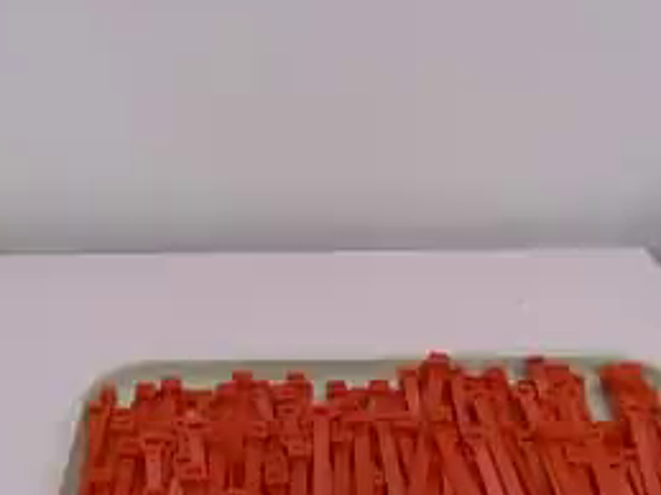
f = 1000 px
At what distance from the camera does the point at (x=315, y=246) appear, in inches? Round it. 24 in
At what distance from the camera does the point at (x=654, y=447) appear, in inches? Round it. 16 in
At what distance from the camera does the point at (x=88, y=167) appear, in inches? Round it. 22 in
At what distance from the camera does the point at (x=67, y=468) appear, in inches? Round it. 15 in
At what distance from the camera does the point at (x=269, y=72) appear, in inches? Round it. 22 in
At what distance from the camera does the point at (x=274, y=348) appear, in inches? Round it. 19 in
